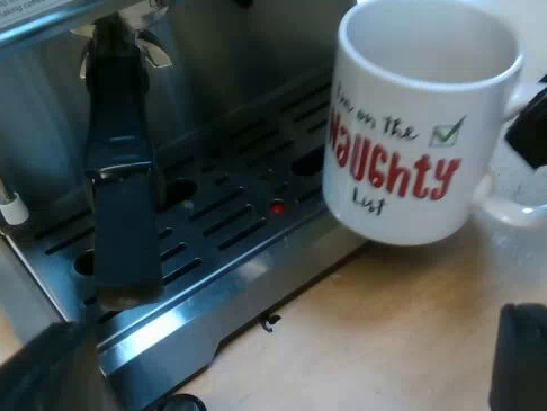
In the real scene, the holder handle located at (122, 194) and the drip tray located at (209, 219) are separated by 7.1 inches, point to point.
The depth of the espresso machine located at (244, 60) is 18.2 inches.
The estimated distance from the naughty-list mug located at (402, 139) to the spot at (261, 385) is 7.0 inches.
